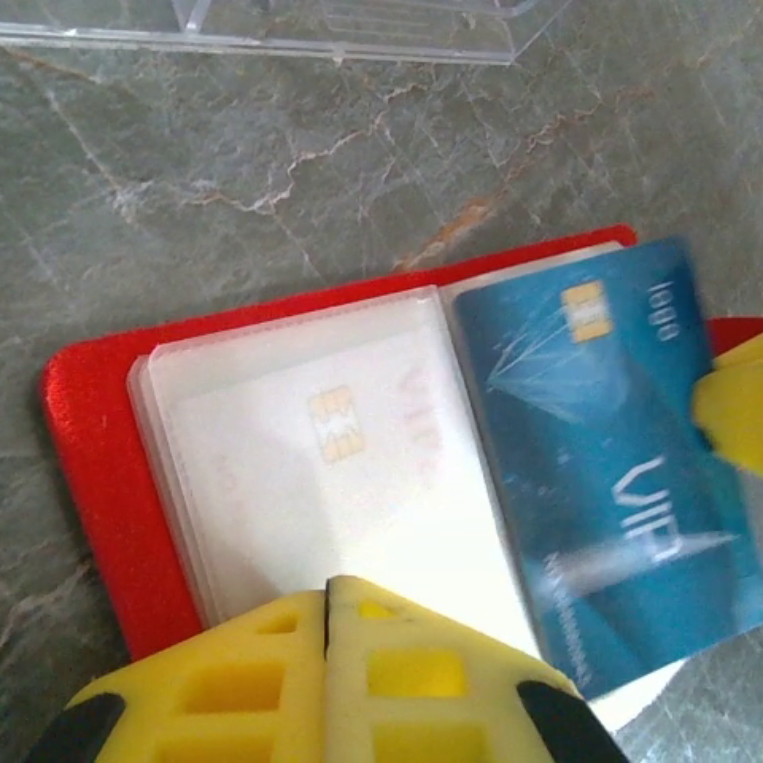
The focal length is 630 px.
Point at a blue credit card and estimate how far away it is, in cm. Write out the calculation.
Position in the image: (585, 353)
Edge pixels: (563, 264), (668, 662)
Size in the image = sqrt((668 - 563)**2 + (662 - 264)**2) = 412 px
Real size ~ 8.5 cm
Distance from the camera = focal length * real size / size in the image = 630 * 8.5 / 412 = 13.0 cm
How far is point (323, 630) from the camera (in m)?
0.075
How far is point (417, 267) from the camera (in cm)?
13.4
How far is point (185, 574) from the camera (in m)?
0.088
